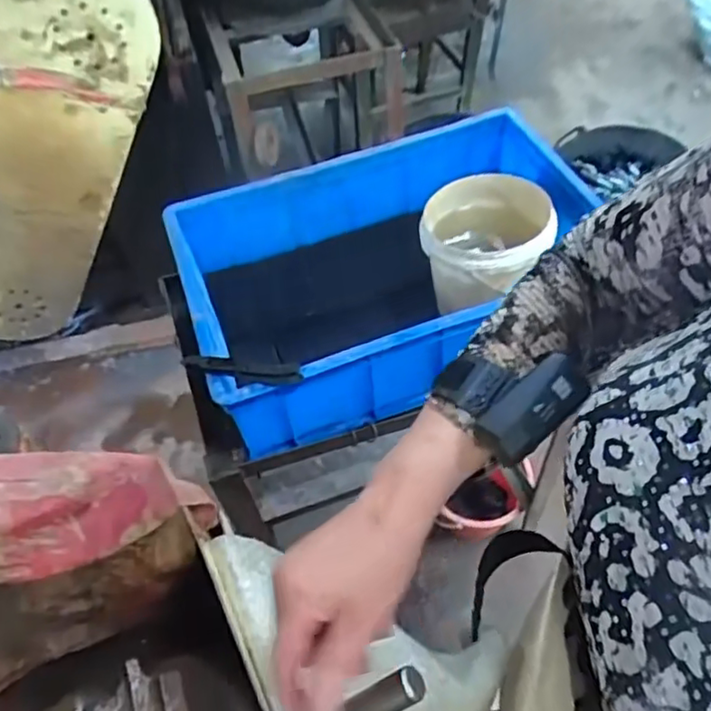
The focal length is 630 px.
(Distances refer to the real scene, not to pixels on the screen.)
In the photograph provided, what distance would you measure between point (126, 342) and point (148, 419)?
218mm

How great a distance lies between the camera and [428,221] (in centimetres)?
79.0

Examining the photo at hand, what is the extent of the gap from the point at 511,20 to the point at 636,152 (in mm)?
982

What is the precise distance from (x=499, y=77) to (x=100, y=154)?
1849 mm

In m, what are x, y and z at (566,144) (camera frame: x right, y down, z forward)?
(0.626, -0.626, 1.860)

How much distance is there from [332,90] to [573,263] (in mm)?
1827

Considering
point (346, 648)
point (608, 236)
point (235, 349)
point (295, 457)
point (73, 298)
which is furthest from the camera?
point (73, 298)

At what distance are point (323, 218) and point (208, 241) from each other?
0.560 feet

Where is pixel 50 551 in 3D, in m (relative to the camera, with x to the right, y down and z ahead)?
(-0.230, 0.148, 0.473)

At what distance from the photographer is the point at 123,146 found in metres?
1.207

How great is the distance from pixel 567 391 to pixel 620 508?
3.76 inches

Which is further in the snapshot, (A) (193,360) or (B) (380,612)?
(A) (193,360)

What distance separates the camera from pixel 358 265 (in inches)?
36.76

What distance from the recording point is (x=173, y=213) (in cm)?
83.7

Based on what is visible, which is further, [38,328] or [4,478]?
[38,328]

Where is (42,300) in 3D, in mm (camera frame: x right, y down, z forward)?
(-701, -122, 1403)

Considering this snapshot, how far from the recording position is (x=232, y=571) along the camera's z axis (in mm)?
560

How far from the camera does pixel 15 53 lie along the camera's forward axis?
1.003 metres

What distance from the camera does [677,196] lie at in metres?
0.323

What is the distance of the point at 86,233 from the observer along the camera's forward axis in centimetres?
126.9

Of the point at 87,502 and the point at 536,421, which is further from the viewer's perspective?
the point at 87,502

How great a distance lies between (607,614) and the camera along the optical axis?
265mm

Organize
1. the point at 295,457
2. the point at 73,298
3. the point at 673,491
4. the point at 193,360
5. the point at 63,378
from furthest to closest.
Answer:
the point at 63,378 → the point at 73,298 → the point at 295,457 → the point at 193,360 → the point at 673,491
